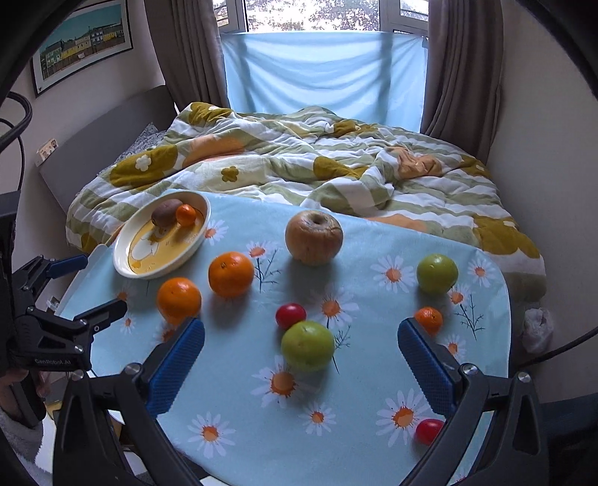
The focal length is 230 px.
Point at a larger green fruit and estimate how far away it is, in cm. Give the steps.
Location: (307, 345)
Edges: (280, 346), (335, 346)
Size in the image = 335 - 280 = 55 px
Real size ≈ 5.1 cm
Depth = focal length · real size / size in the image = 230 · 5.1 / 55 = 21.3 cm
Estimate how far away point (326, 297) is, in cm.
27.6
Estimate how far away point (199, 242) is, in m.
0.32
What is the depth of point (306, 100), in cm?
126.6
